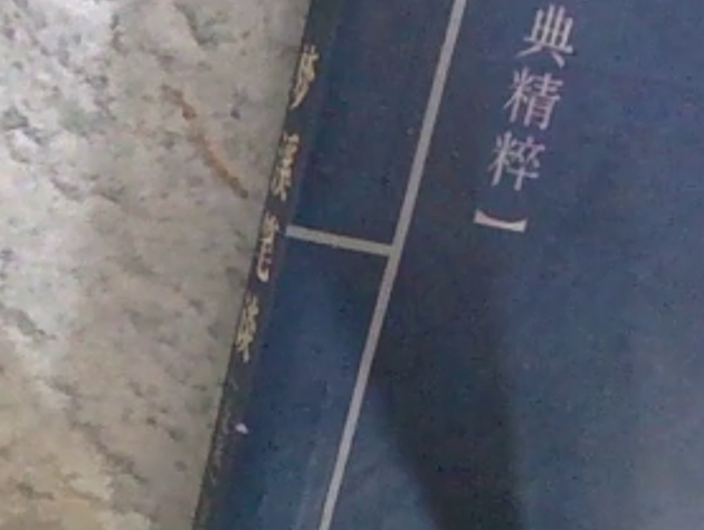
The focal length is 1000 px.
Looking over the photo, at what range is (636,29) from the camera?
0.276 feet

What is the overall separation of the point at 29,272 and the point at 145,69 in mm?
19

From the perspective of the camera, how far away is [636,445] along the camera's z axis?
0.304 feet

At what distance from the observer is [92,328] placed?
0.084m

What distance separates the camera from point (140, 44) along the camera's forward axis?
80mm

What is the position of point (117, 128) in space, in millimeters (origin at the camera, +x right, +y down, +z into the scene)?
(-19, -11, 81)

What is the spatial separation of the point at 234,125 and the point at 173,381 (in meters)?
0.023

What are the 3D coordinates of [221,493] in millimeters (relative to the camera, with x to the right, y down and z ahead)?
(-11, 20, 85)

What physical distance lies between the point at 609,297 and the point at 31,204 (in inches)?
1.98

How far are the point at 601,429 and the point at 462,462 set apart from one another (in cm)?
1.4

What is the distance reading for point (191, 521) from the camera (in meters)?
0.091

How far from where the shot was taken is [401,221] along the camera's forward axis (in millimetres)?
83

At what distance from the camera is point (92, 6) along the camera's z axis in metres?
0.078

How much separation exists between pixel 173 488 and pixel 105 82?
3.7 centimetres

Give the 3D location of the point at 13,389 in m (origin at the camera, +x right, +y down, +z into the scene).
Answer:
(-0.029, 0.011, 0.083)

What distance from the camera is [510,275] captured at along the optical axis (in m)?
0.086

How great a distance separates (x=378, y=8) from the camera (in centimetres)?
7.9
